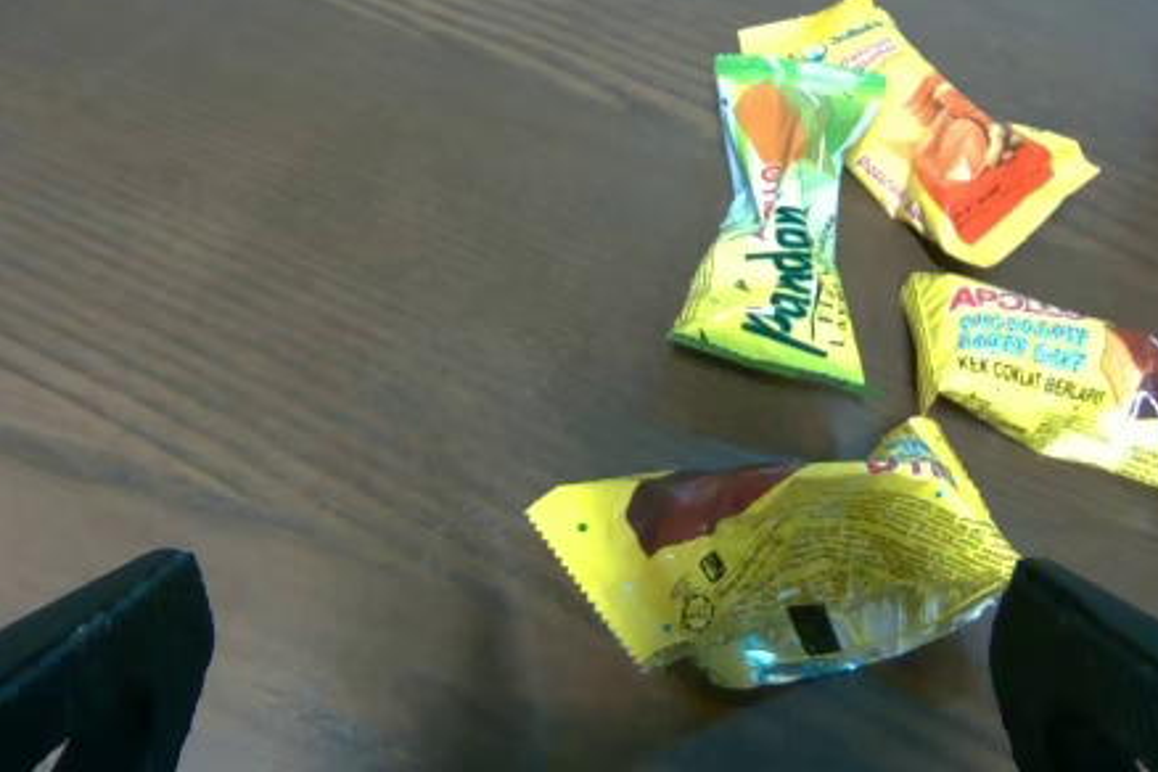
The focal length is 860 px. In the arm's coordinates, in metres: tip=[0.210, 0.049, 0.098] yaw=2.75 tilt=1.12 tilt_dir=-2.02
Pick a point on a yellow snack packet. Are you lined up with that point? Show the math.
Yellow snack packet: pixel (781, 572)
Spot straight below the gripper: (518, 770)
Gap right in the picture ≈ 0.051 m
Gap up in the picture ≈ 0.034 m
Picture right, in the arm's axes = (cos(yaw), sin(yaw)) = (cos(2.75), sin(2.75)) = (-0.924, 0.382)
Picture up, in the arm's axes = (-sin(yaw), cos(yaw)) = (-0.382, -0.924)
Move = gap right × picture right + gap up × picture up = 0.051 × (-0.924, 0.382) + 0.034 × (-0.382, -0.924) = (-0.060, -0.012) m
New position = tip + move = (0.210, 0.049) + (-0.060, -0.012) = (0.150, 0.037) m
Distance to move = √((-0.060)² + (-0.012)²) = 0.061 m
Lined up (within 0.02 m)? 0.061 ≥ 0.02, so no
